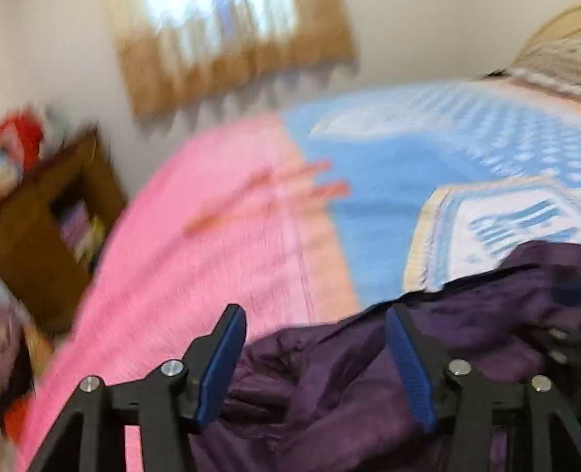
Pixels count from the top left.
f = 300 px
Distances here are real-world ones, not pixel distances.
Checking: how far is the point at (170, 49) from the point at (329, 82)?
1.03 m
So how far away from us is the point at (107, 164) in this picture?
1.70 m
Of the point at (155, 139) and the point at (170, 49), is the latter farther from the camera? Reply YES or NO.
NO
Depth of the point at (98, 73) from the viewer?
1.41 m
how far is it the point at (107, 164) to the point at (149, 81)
0.63 m
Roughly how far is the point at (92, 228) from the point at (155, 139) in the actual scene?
0.71 m
